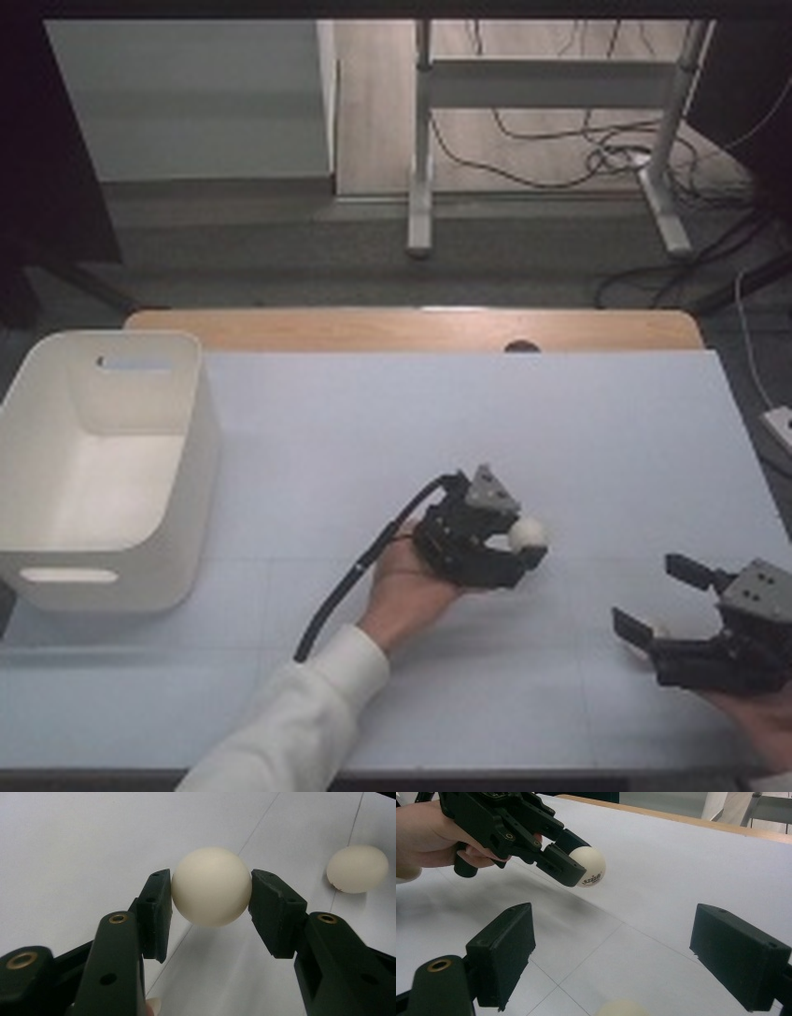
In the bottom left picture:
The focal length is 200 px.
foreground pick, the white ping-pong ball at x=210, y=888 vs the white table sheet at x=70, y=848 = white ping-pong ball
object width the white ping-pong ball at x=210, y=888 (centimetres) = 3
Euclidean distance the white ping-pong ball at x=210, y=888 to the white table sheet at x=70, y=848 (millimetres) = 152
